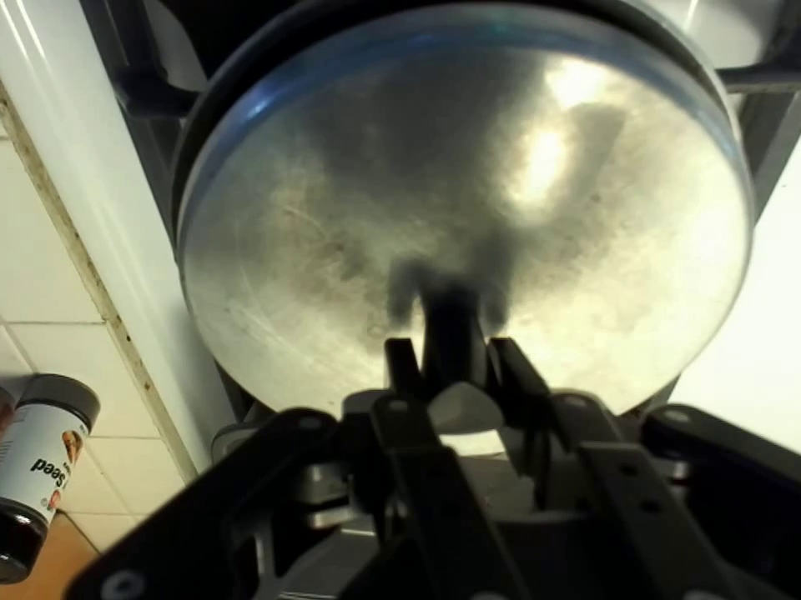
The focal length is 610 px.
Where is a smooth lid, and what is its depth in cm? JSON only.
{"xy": [314, 217], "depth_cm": 14.8}
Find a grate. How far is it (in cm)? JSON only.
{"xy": [152, 95], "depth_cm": 22.7}
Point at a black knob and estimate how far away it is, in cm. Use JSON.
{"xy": [455, 323], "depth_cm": 15.7}
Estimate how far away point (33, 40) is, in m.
0.231
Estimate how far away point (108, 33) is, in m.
0.226
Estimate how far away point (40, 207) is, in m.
0.285
